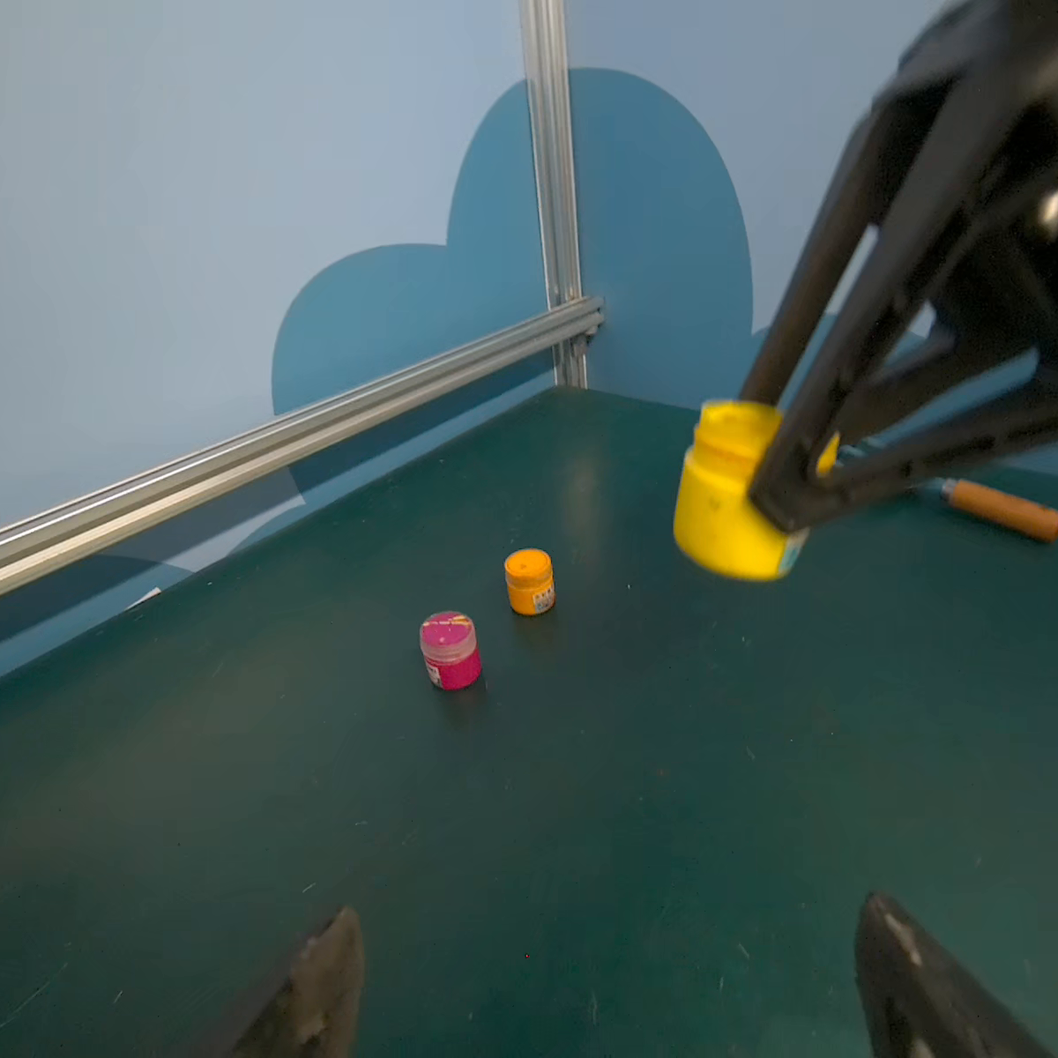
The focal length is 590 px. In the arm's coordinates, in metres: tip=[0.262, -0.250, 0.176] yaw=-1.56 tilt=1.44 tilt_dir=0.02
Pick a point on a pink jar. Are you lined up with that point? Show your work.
Pink jar: pixel (449, 654)
Going straight down, the gripper lands: below the image
Offset right in the image ≈ -0.099 m
Offset up in the image ≈ 0.211 m
Image right, in the arm's axes = (cos(yaw), sin(yaw)) = (cos(-1.56), sin(-1.56)) = (0.011, -1.000)
Image up, in the arm's axes = (-sin(yaw), cos(yaw)) = (1.000, 0.011)
Move = offset right · image right + offset up · image up = -0.099 · (0.011, -1.000) + 0.211 · (1.000, 0.011) = (0.210, 0.101) m
Target = tip + move = (0.262, -0.250) + (0.210, 0.101) = (0.472, -0.149) m
Length of the move = √(0.210² + 0.101²) = 0.233 m
Lined up (within 0.02 m)? 0.233 ≥ 0.02, so no
